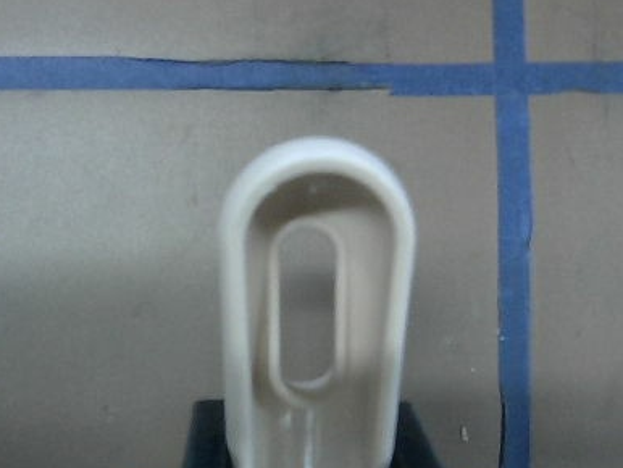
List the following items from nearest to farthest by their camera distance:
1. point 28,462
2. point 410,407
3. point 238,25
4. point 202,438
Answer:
1. point 202,438
2. point 410,407
3. point 28,462
4. point 238,25

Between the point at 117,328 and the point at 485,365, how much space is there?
0.12 metres

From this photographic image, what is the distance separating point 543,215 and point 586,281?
0.98 inches

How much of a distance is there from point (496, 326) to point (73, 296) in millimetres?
133

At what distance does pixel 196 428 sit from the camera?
0.452 ft

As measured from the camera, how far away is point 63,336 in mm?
228

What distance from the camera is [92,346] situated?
0.23 meters

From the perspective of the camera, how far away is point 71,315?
229 mm

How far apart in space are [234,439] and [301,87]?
13.7 cm

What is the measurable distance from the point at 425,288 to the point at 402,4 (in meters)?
0.09

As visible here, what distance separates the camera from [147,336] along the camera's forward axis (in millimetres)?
230

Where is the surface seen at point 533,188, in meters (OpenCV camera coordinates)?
(0.069, -0.014, 0.243)

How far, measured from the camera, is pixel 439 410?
23.4 cm

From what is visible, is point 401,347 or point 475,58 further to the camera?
point 475,58

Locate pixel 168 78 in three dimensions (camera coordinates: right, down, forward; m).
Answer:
(-0.046, -0.050, 0.238)

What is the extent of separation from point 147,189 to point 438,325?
10.1 centimetres

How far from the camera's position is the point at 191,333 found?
23.1 cm

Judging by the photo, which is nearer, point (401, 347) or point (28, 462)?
point (401, 347)

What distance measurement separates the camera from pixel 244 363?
0.13m

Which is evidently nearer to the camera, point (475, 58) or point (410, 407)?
point (410, 407)

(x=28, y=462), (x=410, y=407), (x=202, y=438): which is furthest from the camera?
(x=28, y=462)

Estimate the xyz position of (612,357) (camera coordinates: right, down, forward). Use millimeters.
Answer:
(94, 39, 241)

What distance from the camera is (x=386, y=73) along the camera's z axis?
0.798 ft
